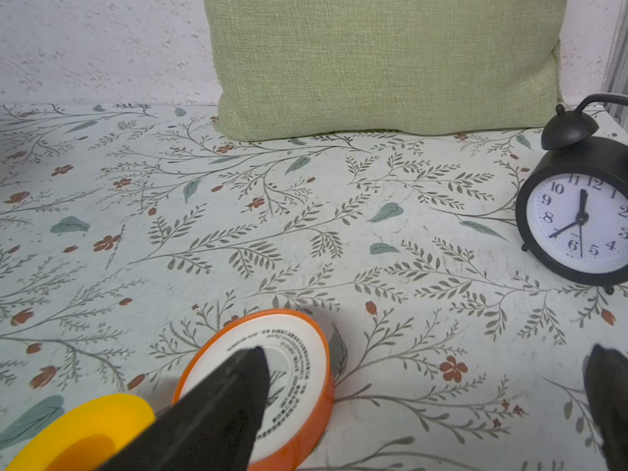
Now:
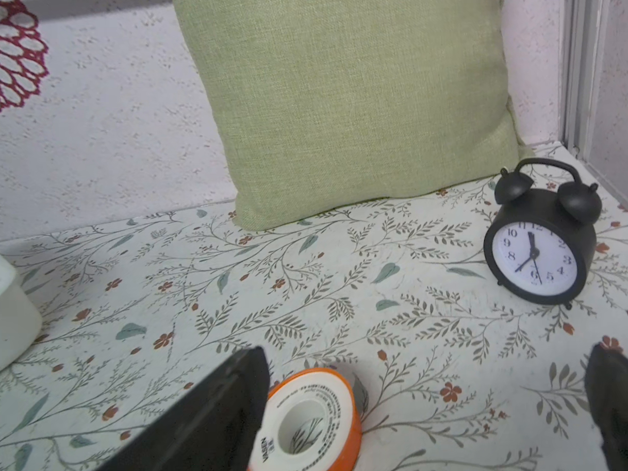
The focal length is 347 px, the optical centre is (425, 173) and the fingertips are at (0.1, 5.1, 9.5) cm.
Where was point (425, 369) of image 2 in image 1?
[423, 334]
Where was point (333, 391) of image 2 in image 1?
[303, 342]
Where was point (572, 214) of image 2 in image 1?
out of view
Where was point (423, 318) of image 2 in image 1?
[426, 273]
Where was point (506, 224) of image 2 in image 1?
[552, 176]
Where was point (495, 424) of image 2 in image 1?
[508, 421]
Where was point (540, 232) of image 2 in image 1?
[596, 192]
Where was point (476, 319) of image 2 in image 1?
[492, 285]
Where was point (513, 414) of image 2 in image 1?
[532, 412]
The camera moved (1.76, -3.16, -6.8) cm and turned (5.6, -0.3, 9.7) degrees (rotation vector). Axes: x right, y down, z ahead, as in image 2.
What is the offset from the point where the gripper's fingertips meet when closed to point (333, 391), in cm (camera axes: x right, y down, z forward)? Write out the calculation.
Same point in image 1: (303, 342)
Lens distortion: small, but non-square pixels can throw off triangulation
Depth ≈ 24.8 cm
Right of the camera ≈ -6.6 cm
Down from the camera ≈ 14.5 cm
From the fingertips = (right, down, depth) − fingertips = (-6.6, 14.5, 24.8) − (0.1, 5.1, 9.5) = (-6.7, 9.4, 15.3) cm
Would closing now pinch that exact spot? no
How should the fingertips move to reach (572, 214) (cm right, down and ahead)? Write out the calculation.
Same point in image 1: out of view, so can't triangulate
Depth ≈ 27.0 cm
Right of the camera ≈ 11.5 cm
Down from the camera ≈ 3.0 cm
From the fingertips = (right, down, depth) − fingertips = (11.5, 3.0, 27.0) − (0.1, 5.1, 9.5) = (11.4, -2.1, 17.5) cm
Would closing now pinch that exact spot? no
